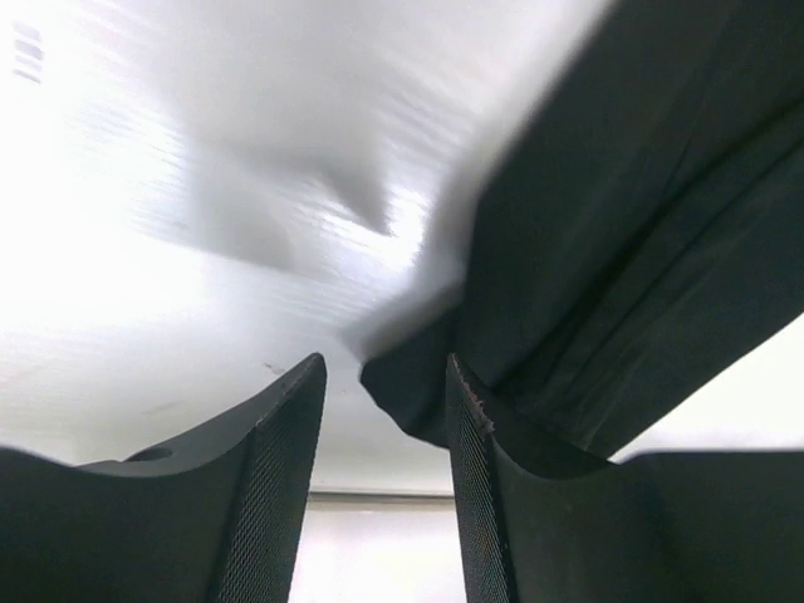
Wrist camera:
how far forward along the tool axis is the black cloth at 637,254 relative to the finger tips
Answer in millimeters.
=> roughly 64 millimeters
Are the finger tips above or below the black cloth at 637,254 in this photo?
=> below
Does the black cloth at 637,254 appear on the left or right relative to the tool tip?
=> right
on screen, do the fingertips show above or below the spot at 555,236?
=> below
